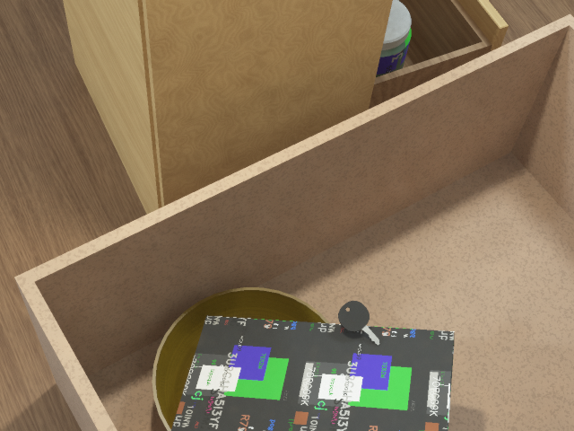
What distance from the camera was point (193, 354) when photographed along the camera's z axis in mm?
900

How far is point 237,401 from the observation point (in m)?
0.80

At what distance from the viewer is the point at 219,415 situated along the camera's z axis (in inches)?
31.30

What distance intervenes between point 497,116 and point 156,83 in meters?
0.41

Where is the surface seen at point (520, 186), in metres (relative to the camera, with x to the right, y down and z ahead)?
(0.278, -0.035, 1.066)

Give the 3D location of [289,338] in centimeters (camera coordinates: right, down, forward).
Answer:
(0.2, 11.5, 84.4)

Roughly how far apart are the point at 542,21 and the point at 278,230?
55.6cm

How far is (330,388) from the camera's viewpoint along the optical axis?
79.9 centimetres

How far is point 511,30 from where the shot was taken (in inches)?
47.54

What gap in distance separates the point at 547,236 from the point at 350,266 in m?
0.23

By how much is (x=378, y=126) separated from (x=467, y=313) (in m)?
0.25

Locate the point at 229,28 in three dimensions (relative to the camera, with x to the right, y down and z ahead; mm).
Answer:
(-47, -153, 742)

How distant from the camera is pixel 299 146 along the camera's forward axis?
2.641ft

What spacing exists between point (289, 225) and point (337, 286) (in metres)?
0.12

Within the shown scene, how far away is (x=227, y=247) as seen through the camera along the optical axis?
0.86m

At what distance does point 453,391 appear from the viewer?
922 millimetres

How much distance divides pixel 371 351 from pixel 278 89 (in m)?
0.26

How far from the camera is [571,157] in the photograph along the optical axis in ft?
3.27
